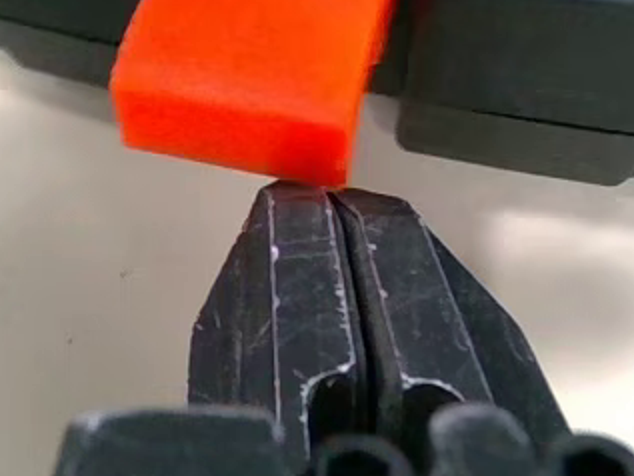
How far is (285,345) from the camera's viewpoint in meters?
0.065

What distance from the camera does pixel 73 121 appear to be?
15.0 centimetres

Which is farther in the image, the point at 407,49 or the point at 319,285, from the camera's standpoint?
the point at 407,49

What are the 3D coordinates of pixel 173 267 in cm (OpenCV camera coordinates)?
(-2.5, 0.5, 14.0)

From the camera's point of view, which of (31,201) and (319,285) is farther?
(31,201)

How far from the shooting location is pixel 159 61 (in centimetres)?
8.2

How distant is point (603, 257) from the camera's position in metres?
0.134

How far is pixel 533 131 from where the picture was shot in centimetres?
12.1

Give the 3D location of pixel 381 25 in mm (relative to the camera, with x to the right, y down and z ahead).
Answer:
(7, -24, 90)

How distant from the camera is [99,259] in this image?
0.142 m

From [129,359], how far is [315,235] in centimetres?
6.8

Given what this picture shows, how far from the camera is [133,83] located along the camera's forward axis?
0.271 ft

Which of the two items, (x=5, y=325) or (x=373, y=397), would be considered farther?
(x=5, y=325)

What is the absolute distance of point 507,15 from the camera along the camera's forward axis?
0.089 meters

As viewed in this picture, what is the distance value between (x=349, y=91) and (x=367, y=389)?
31mm

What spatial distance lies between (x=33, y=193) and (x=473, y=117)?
0.266 feet

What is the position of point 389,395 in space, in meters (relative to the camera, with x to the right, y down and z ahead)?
(0.006, 0.012, 0.064)

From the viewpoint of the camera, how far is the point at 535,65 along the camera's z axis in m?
0.099

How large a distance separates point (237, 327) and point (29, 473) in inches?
3.01

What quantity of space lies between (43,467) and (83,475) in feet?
0.293

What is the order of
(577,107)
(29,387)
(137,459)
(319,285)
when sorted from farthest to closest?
(29,387) > (577,107) > (319,285) > (137,459)

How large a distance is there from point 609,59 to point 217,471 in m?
0.069

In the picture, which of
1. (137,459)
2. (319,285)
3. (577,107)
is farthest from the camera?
(577,107)
